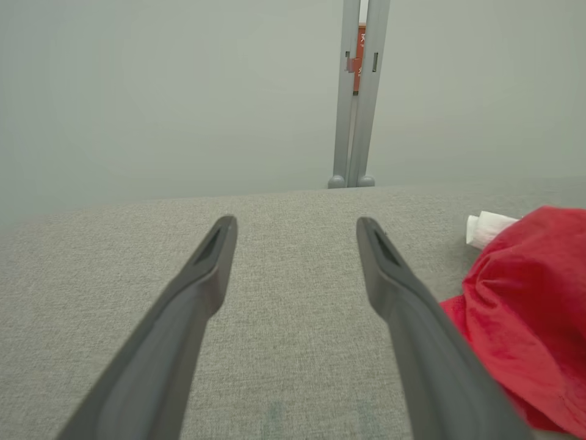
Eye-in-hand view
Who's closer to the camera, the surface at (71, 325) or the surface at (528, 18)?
the surface at (71, 325)
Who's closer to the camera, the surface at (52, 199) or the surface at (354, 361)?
the surface at (354, 361)
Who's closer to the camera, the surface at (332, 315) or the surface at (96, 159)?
the surface at (332, 315)
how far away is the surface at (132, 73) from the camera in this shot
54.1 centimetres
